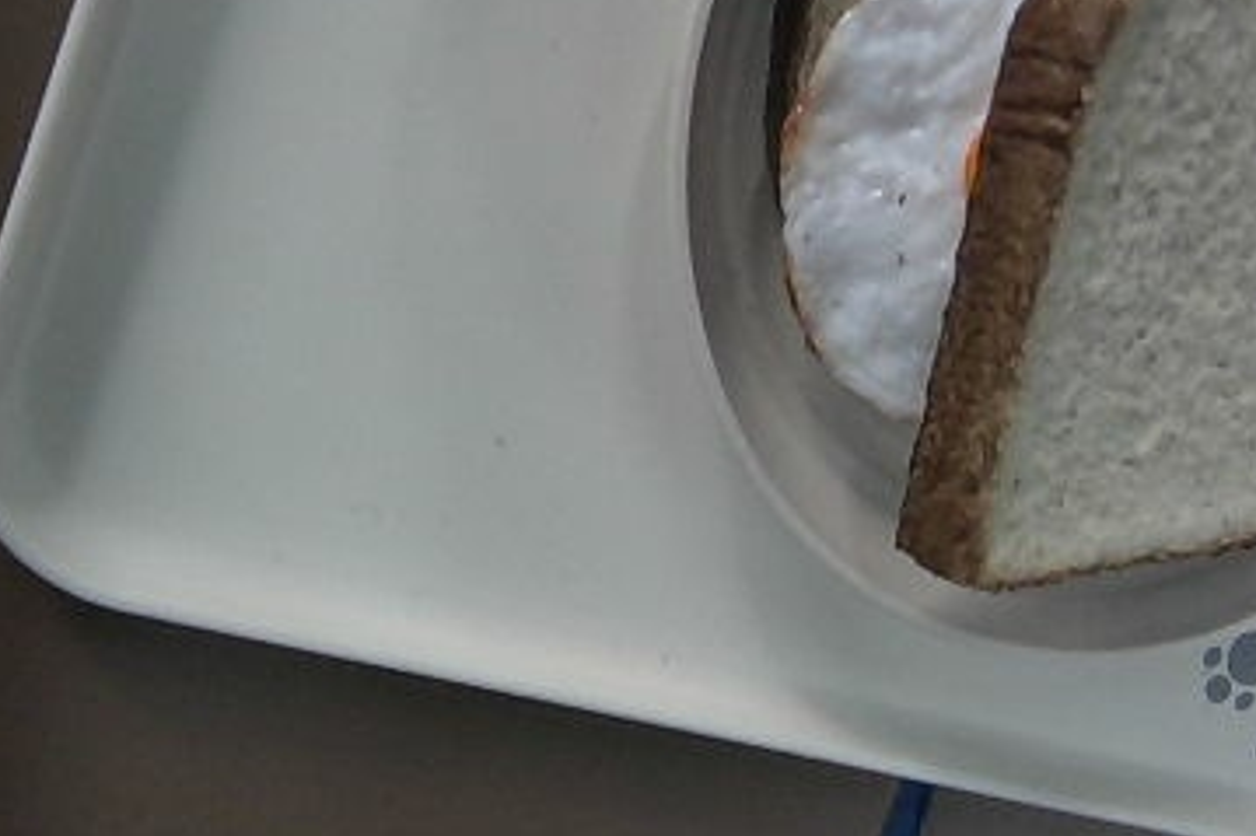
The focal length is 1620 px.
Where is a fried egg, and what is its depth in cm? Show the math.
Location: (886, 120)
Edges: (792, 111), (970, 164)
Size in the image = √((970 − 792)² + (164 − 111)²) = 186 px
Real size ≈ 3.0 cm
Depth = focal length × real size / size in the image = 1620 × 3.0 / 186 = 26.1 cm
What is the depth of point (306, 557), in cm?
28.7
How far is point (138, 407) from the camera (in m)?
0.27
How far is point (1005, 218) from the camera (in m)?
0.26
